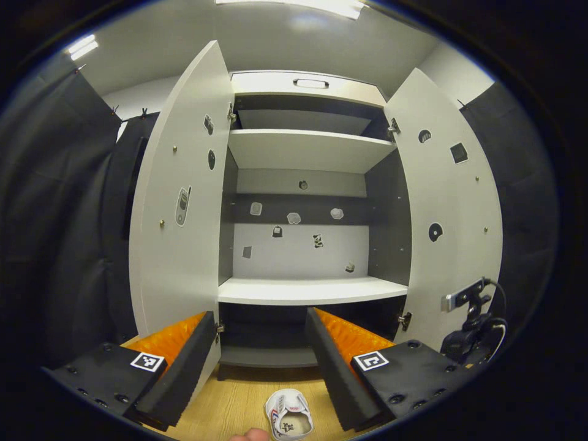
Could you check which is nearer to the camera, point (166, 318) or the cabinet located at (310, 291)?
Point (166, 318)
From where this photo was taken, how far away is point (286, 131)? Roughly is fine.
Approx. 18 inches
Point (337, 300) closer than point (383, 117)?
Yes
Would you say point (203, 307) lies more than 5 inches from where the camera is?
Yes
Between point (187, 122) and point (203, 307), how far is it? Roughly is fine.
Approx. 13 inches
